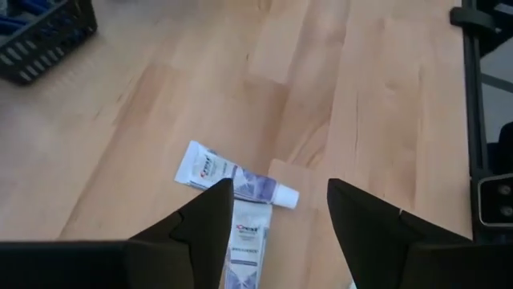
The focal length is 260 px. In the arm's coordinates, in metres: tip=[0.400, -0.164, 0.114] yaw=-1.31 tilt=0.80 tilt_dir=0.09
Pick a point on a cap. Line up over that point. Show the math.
Cap: at (285, 200)
Going straight down, the gripper lands at: (249, 226)
Offset right in the image ≈ 0.027 m
Offset up in the image ≈ 0.020 m
Image right, in the arm's axes = (cos(yaw), sin(yaw)) = (cos(-1.31), sin(-1.31)) = (0.258, -0.966)
Image up, in the arm's axes = (-sin(yaw), cos(yaw)) = (0.966, 0.258)
Move = offset right · image right + offset up · image up = 0.027 · (0.258, -0.966) + 0.020 · (0.966, 0.258) = (0.026, -0.021) m
Target = tip + move = (0.400, -0.164) + (0.026, -0.021) = (0.426, -0.185) m
Length of the move = √(0.026² + (-0.021)²) = 0.033 m
Lined up before moving (within 0.02 m)? 0.033 ≥ 0.02, so no
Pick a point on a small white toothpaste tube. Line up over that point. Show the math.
Small white toothpaste tube: at (203, 168)
Going straight down, the gripper lands at: (249, 226)
Offset right in the image ≈ -0.039 m
Offset up in the image ≈ 0.045 m
Image right, in the arm's axes = (cos(yaw), sin(yaw)) = (cos(-1.31), sin(-1.31)) = (0.258, -0.966)
Image up, in the arm's axes = (-sin(yaw), cos(yaw)) = (0.966, 0.258)
Move = offset right · image right + offset up · image up = -0.039 · (0.258, -0.966) + 0.045 · (0.966, 0.258) = (0.033, 0.049) m
Target = tip + move = (0.400, -0.164) + (0.033, 0.049) = (0.433, -0.115) m
Length of the move = √(0.033² + 0.049²) = 0.059 m
Lined up before moving (within 0.02 m)? 0.059 ≥ 0.02, so no
